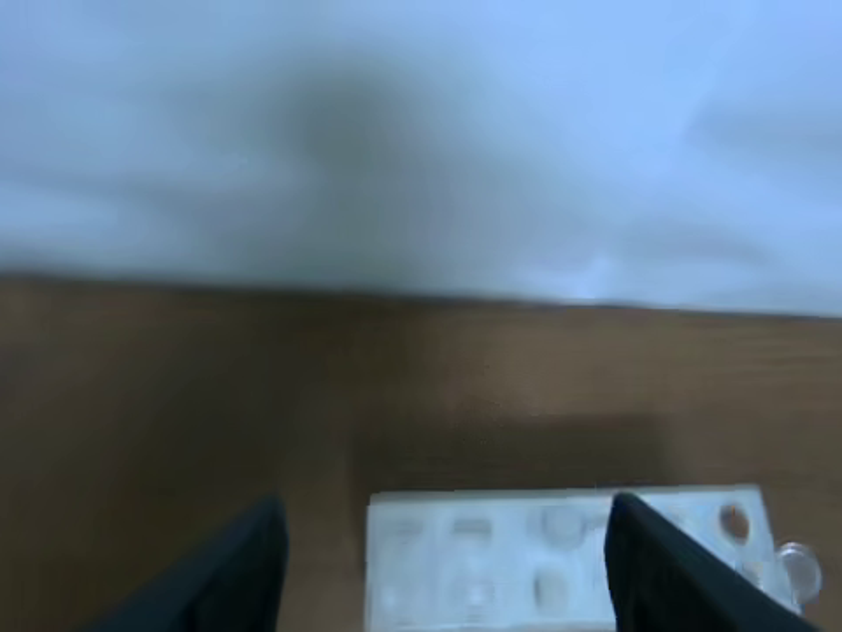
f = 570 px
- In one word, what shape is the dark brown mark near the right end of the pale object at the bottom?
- Round
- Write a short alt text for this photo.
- A blurry view of a pale, flat object with rounded marks between two dark gripper fingers, with a bluish-white area above.
- How far are the gripper fingertips from the point @ [569, 560] in mm?
- 164 mm
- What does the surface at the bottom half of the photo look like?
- It is a dark brown surface, blurry and dimly lit.
